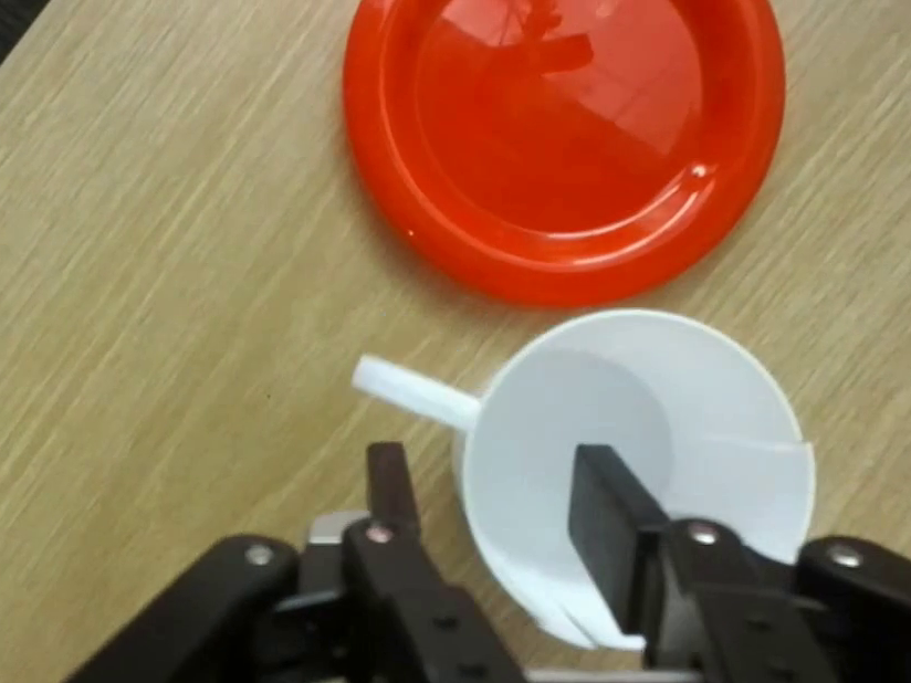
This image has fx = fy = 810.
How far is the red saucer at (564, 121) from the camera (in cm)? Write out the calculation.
Physical size ≈ 12.8 cm
Edges: (353, 151), (773, 151)
Size in the image = 773 − 353 = 420 px
Distance from the camera = focal length × physical size ÷ size in the image = 810 × 12.8 ÷ 420 = 24.7 cm
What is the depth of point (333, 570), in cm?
12.5
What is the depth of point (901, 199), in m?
0.255
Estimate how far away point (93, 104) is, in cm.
25.6
